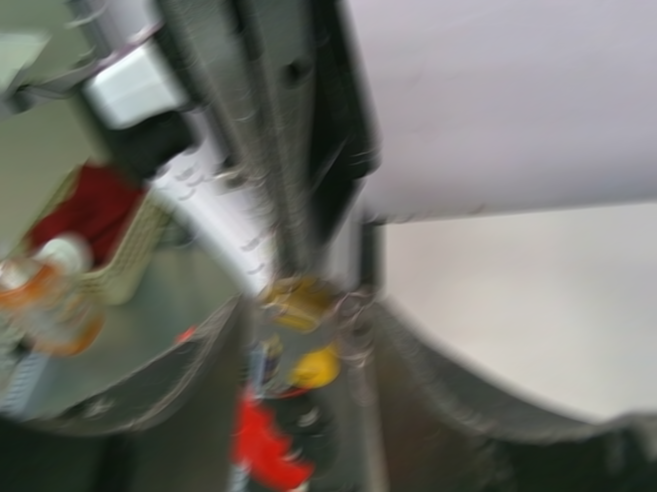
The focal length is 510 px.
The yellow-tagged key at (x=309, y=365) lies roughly 36 mm from the fingertips.
